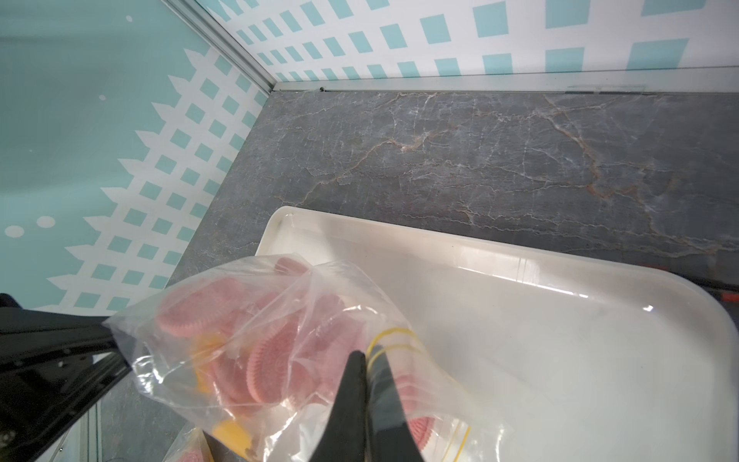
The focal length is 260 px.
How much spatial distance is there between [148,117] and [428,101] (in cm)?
54.7

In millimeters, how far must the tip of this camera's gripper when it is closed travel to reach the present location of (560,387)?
146

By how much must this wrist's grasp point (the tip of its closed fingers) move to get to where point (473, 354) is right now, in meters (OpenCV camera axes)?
(0.082, 0.039, 0.096)

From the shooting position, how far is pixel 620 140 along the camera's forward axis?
0.626 feet

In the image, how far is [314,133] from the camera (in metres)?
0.424

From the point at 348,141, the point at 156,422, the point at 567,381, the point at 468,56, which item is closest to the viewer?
the point at 567,381

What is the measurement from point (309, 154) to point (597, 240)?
0.358 metres

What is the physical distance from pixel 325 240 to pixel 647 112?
0.300m

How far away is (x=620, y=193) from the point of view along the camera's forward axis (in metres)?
0.180

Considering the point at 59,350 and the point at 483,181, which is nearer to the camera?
the point at 59,350

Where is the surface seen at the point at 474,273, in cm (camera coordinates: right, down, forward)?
(9.0, 3.8, 21.0)

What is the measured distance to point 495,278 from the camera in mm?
200

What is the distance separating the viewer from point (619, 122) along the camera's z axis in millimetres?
195

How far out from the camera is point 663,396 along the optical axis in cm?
13.7

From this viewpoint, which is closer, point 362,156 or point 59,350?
point 59,350

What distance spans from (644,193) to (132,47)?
0.733 m

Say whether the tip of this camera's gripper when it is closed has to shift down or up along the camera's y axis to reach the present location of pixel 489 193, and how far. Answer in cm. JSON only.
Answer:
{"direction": "up", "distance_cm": 7.6}

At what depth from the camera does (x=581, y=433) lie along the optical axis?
0.490ft

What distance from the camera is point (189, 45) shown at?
523mm

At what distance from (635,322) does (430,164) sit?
0.191 m

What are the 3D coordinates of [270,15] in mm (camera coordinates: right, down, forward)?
(-152, -317, 424)

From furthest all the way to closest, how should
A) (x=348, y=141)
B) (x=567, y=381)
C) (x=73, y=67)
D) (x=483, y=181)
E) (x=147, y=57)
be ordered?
(x=147, y=57), (x=73, y=67), (x=348, y=141), (x=483, y=181), (x=567, y=381)

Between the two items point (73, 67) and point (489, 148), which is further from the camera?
point (73, 67)

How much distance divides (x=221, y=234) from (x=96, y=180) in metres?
0.258

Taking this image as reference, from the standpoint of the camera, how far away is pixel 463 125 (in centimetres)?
27.1

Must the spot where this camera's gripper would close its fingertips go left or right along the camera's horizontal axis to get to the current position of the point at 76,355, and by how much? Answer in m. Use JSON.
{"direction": "left", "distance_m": 0.154}

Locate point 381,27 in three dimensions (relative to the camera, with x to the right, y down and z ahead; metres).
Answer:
(0.024, -0.234, 0.332)
